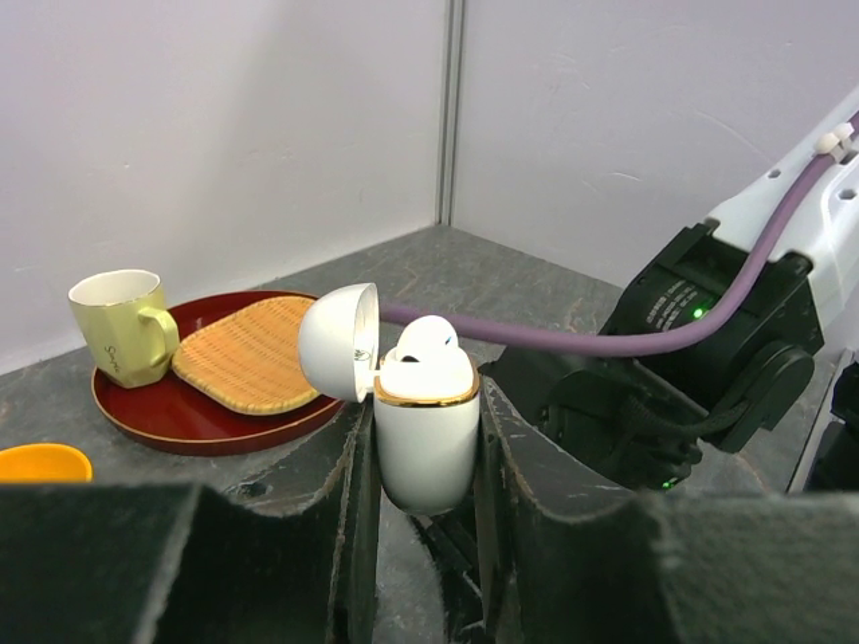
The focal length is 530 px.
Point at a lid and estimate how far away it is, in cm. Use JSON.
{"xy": [338, 334], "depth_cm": 10.5}
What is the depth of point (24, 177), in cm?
56.6
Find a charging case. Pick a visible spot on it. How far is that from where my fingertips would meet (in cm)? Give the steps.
Where the fingertips would meet: pixel (431, 390), depth: about 14.9 cm
Charging case: pixel (424, 409), depth: about 10.1 cm
Ahead = object depth - fingertip depth = 10.1 - 14.9 = -4.8 cm
Right of the fingertips: about -0.1 cm
Down from the fingertips: about -0.2 cm
Distance = sqrt(ahead^2 + right^2 + down^2) = sqrt((-4.8)^2 + (-0.1)^2 + (-0.2)^2) = 4.8 cm
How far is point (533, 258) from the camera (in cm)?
94.7
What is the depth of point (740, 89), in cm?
69.3
